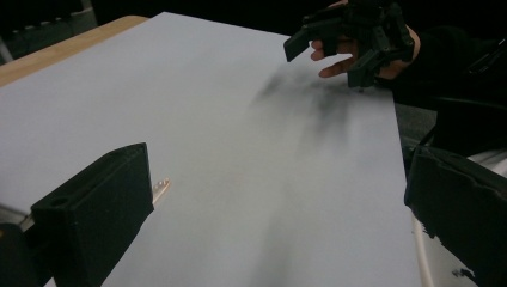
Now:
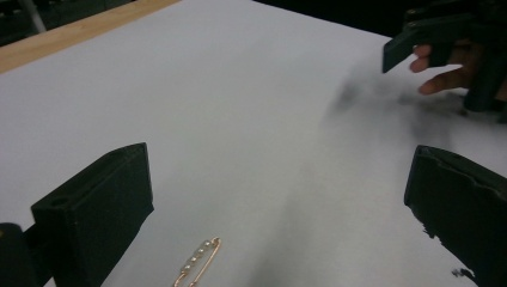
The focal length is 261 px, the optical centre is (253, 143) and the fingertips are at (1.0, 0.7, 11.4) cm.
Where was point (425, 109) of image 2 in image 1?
[332, 90]
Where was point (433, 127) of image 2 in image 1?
[335, 103]
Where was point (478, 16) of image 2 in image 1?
[345, 19]
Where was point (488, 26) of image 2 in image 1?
[350, 27]
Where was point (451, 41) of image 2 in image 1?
[333, 37]
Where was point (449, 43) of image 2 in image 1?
[332, 38]
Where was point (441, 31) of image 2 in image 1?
[325, 30]
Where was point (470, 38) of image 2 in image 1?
[345, 34]
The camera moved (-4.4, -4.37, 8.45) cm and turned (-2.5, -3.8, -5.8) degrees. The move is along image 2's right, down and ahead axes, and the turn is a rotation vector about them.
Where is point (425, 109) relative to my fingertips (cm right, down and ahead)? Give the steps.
Match in image 1: (332, 90)
Lens distortion: small
Without the rotation = (332, 90) rotated by (2.5, 3.8, 5.8) degrees = (358, 86)
Shift in x = 358 - 425 = -67 px
Pixels from centre = 358 - 253 = 105 px
Depth = (focal length × move right - pixels from centre × move ahead) / shift = (261 × (-4.4) - 105 × 8.45) / (-67) = (-1148.4 - 887.25) / (-67) = -2035.65 / (-67) = 30.4 cm
Right of the camera ≈ 20.2 cm
Down from the camera ≈ -4.1 cm
Offset = (right, down, depth) - fingertips = (20.2, -4.1, 30.4) - (1.0, 0.7, 11.4) = (19.2, -4.8, 19.0) cm
Between the fingers? no
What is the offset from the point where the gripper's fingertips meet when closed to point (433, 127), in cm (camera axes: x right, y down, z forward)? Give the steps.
Match in image 1: (335, 103)
Lens distortion: small
Without the rotation = (335, 103) rotated by (2.5, 3.8, 5.8) degrees = (359, 100)
Shift in x = 359 - 433 = -74 px
Pixels from centre = 359 - 253 = 106 px
Depth = (focal length × move right - pixels from centre × move ahead) / shift = (261 × (-4.4) - 106 × 8.45) / (-74) = (-1148.4 - 895.7) / (-74) = -2044.1 / (-74) = 27.6 cm
Right of the camera ≈ 19.2 cm
Down from the camera ≈ -1.8 cm
Offset = (right, down, depth) - fingertips = (19.2, -1.8, 27.6) - (1.0, 0.7, 11.4) = (18.2, -2.5, 16.2) cm
Between the fingers? no
